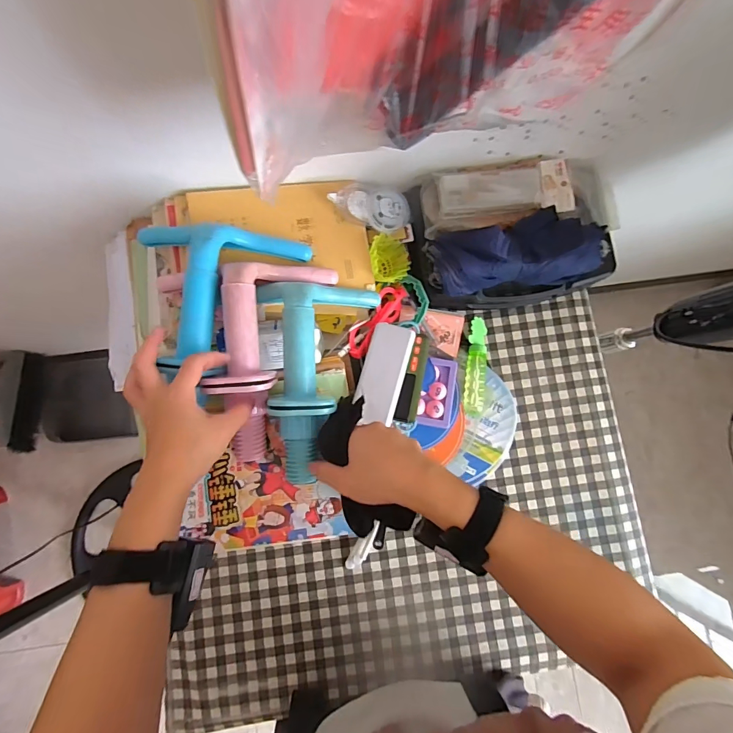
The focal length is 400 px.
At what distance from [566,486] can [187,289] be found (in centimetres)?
54.5

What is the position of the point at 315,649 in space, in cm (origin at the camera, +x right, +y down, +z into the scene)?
(-6.6, 36.9, 51.9)

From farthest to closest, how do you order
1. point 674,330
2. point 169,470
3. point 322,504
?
point 674,330 > point 322,504 > point 169,470

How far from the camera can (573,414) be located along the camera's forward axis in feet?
1.87

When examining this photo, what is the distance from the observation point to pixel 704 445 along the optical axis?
1.25 metres

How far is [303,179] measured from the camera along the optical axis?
508mm

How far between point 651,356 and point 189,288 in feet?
4.64

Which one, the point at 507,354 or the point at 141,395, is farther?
the point at 507,354

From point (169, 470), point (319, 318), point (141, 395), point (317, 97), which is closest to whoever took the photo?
point (317, 97)

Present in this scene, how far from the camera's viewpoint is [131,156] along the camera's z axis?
120.7cm

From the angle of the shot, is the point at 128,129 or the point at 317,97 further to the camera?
the point at 128,129

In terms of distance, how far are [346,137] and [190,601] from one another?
393mm

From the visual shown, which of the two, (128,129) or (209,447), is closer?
(209,447)

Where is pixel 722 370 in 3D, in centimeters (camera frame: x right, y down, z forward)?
(110.0, 1.2, 123.1)

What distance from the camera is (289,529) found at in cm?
44.6

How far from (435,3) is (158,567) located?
0.40 meters

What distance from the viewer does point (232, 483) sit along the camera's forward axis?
447mm

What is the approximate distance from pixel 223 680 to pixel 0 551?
103.0cm

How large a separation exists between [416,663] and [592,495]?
1.064 ft

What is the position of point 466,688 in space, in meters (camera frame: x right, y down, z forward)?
(0.104, 0.333, 0.413)

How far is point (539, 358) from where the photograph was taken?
58.2 cm

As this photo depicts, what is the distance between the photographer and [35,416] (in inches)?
41.01

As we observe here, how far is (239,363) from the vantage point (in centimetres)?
41.6
